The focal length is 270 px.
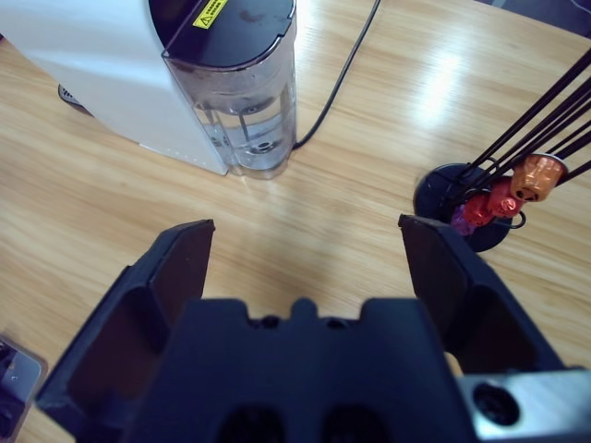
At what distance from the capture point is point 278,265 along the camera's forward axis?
31.2 cm

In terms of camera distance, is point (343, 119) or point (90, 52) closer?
point (90, 52)

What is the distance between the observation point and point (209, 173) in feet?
1.133

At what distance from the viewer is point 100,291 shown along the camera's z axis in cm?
30.6

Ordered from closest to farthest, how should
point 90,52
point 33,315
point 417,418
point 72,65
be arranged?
point 417,418, point 90,52, point 72,65, point 33,315

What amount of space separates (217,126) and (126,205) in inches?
6.90

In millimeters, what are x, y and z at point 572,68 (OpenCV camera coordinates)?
(172, -107, 167)

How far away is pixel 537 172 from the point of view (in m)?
0.191

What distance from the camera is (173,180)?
1.124ft

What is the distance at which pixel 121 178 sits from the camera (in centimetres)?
34.4

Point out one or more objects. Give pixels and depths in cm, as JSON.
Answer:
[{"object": "capsule rack", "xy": [439, 193], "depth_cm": 32.1}]

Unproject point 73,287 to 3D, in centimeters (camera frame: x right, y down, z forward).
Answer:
(-26.1, 6.0, 30.7)

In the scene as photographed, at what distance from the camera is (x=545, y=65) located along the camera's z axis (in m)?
0.382

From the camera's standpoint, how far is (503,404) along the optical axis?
4.6 centimetres

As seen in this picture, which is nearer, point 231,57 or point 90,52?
point 231,57

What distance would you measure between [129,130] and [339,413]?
0.383m

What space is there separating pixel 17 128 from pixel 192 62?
0.379 meters

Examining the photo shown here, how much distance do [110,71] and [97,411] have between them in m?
0.261
